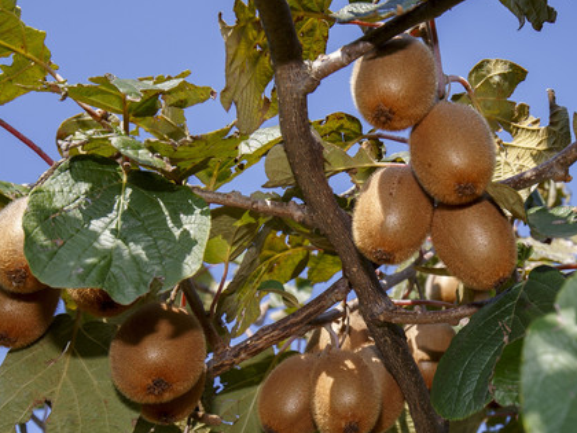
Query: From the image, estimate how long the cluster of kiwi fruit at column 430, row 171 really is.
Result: 0.140 m
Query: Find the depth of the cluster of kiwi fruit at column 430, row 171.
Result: 0.588 m
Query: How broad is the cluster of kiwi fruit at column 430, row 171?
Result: 0.076 m
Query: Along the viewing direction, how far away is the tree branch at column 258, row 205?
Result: 0.610 m
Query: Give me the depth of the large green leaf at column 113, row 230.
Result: 0.605 m
